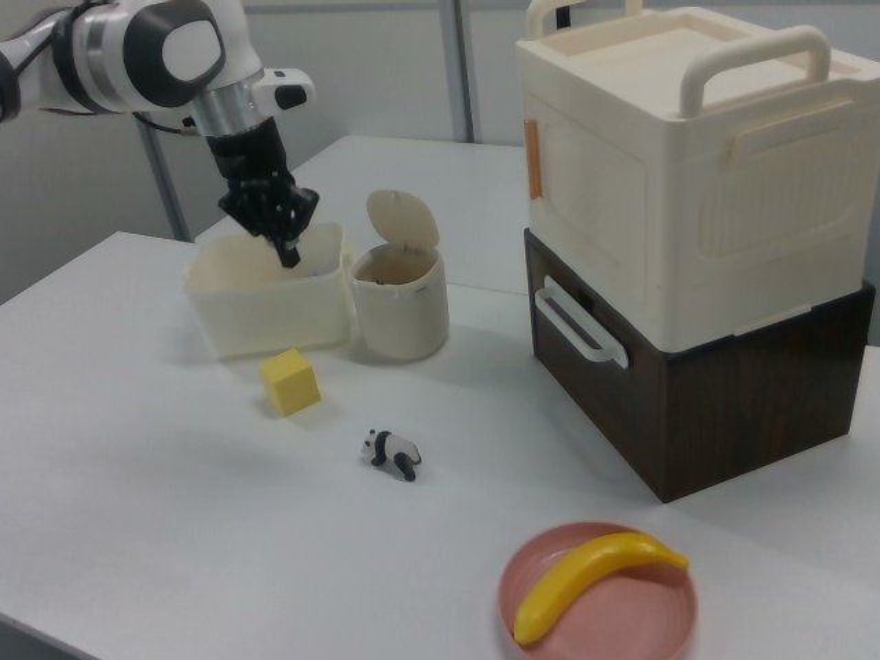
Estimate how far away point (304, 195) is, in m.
0.909
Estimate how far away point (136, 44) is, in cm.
71.8
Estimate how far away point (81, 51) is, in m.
0.738
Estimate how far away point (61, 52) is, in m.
0.751
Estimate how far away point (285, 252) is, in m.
0.965
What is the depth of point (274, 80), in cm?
84.8
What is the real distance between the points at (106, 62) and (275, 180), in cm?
22.0
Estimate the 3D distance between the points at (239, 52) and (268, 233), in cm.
20.8
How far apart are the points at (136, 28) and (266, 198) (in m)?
0.238
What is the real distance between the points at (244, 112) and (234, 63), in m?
0.047
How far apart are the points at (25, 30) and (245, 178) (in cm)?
24.0
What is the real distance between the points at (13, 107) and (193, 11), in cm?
18.1
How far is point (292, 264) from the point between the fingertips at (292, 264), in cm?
1.0
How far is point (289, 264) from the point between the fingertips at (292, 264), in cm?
1.4
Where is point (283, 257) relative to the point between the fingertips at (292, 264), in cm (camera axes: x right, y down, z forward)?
-0.7, -0.7, -1.7
